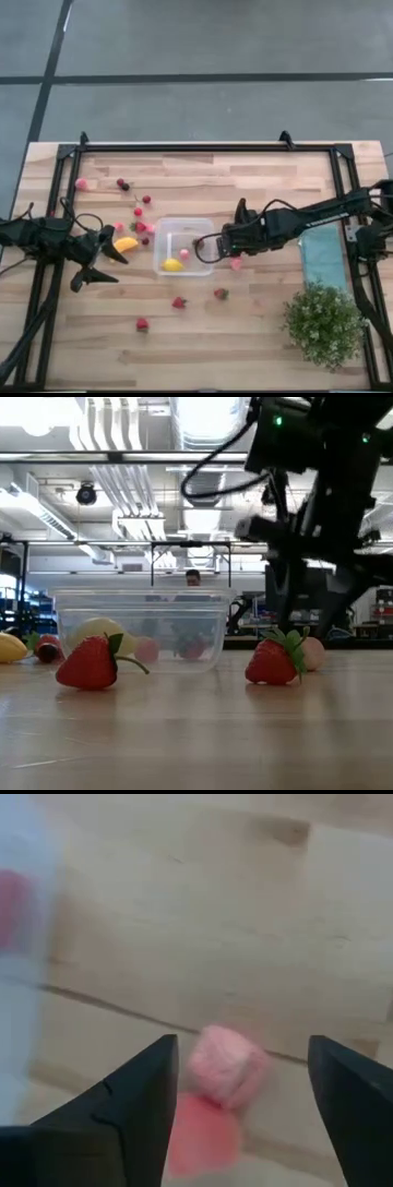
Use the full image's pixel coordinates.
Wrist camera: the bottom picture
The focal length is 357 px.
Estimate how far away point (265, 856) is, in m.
0.130
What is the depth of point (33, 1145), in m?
0.034
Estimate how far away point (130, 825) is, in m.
0.139
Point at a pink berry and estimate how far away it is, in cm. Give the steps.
Location: (226, 1066)
Endpoints: (192, 1051), (260, 1085)
Span in pixels = sqrt((260 - 192)^2 + (1085 - 1051)^2) = 76 px
Real span ≈ 3.0 cm
Depth = focal length * real span / span in pixels = 357 * 3.0 / 76 = 14.1 cm
